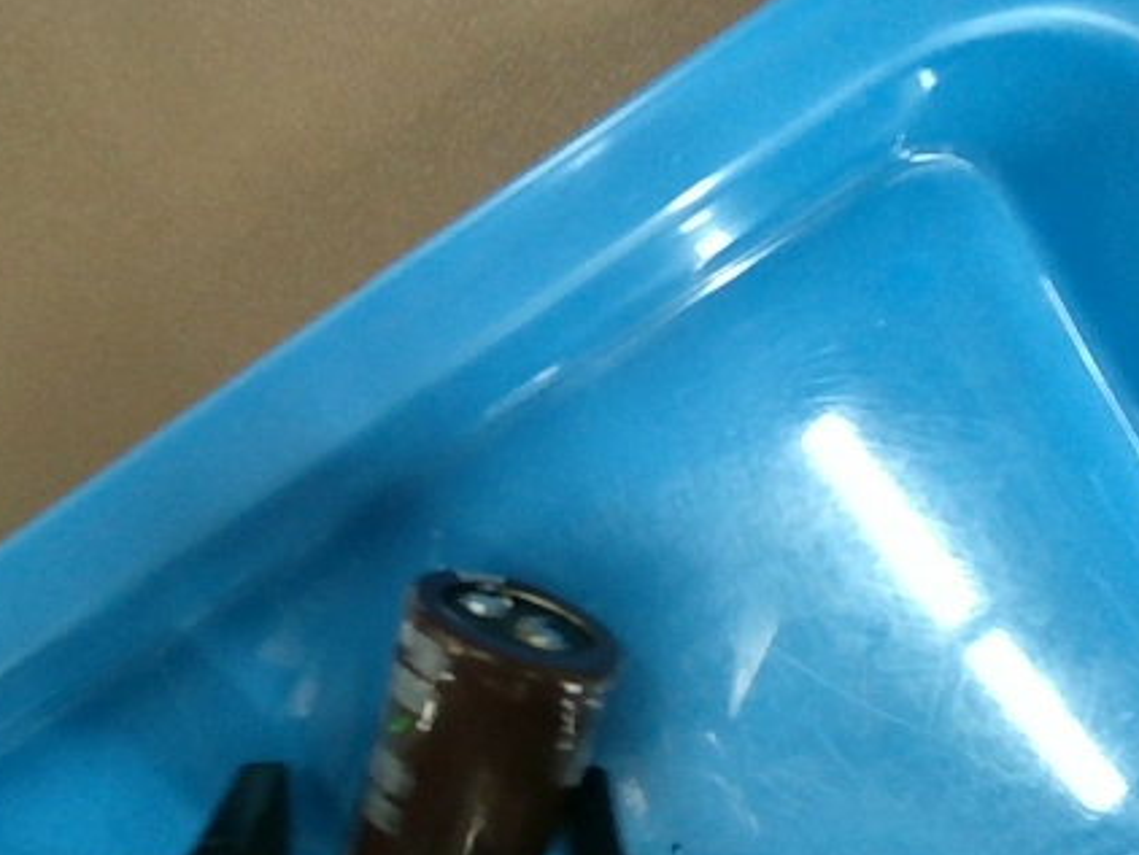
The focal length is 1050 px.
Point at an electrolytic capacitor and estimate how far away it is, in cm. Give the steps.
Position in the image: (457, 818)
Edges: (363, 800), (542, 851)
Span in the image = sqrt((542 - 363)**2 + (851 - 800)**2) = 186 px
Actual span ~ 2.3 cm
Depth = focal length * actual span / span in the image = 1050 * 2.3 / 186 = 13.0 cm
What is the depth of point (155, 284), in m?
0.15
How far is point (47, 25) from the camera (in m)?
0.14
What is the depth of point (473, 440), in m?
0.15
